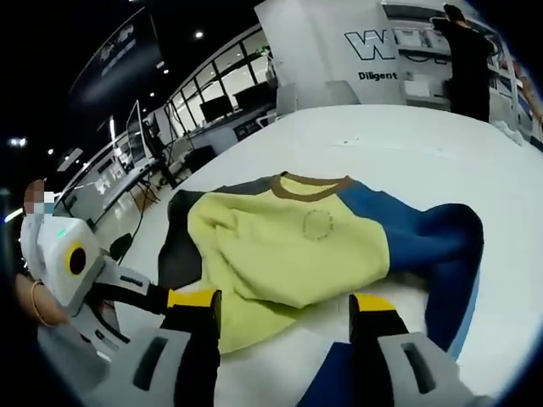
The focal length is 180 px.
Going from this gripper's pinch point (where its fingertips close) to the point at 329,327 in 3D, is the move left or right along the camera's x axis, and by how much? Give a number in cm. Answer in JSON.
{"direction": "right", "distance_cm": 2.8}

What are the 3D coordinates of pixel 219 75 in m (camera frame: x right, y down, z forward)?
(-1.427, -3.177, 3.049)

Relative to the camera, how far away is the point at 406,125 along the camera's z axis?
0.397 meters

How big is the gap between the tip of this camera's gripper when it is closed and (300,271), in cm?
1.3

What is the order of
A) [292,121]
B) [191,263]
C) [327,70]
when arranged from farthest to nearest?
[327,70]
[292,121]
[191,263]

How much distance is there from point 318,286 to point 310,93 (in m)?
2.504

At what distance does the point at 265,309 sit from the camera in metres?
0.146

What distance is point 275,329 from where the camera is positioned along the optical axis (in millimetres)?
129

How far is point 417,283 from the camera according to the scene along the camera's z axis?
0.117m

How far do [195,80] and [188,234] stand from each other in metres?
5.154

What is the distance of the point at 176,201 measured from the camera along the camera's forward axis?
0.310m

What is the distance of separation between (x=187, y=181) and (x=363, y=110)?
0.755 metres

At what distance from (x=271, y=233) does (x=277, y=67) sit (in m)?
2.559

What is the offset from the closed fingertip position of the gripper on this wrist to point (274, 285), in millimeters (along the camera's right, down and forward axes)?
(-17, 5, 11)

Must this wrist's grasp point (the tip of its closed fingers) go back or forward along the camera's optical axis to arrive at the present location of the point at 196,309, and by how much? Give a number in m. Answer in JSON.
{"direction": "back", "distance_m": 0.052}

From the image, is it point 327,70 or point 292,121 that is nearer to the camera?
point 292,121

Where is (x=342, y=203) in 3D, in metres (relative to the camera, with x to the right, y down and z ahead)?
(0.079, -0.011, 0.222)

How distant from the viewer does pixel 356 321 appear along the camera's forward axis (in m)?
0.074

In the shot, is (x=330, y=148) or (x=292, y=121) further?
(x=292, y=121)

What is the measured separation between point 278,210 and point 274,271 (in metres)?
0.084

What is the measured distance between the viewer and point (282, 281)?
13.7cm

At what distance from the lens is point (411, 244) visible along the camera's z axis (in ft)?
0.366

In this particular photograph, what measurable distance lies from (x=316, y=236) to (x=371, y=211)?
0.084 meters

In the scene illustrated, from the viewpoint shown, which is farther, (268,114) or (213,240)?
(268,114)

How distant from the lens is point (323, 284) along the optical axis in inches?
4.78

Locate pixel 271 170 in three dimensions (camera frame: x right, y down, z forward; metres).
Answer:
(-0.022, -0.092, 0.380)

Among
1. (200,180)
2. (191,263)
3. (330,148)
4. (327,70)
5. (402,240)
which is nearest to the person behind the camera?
(402,240)
